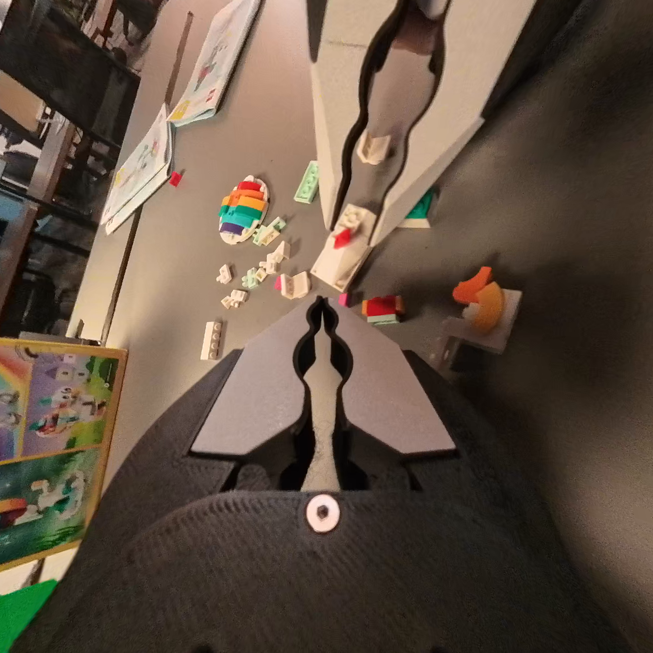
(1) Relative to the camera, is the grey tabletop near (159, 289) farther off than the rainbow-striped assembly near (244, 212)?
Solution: Yep.
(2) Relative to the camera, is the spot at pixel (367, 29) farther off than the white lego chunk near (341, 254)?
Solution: Nope.
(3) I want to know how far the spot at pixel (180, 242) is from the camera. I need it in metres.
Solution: Roughly 0.309 metres.
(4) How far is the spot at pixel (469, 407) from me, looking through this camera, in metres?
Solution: Roughly 0.076 metres.
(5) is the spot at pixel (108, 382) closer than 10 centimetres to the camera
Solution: Nope.
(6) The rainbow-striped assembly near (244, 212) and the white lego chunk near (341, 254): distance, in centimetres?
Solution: Roughly 11.7 centimetres.
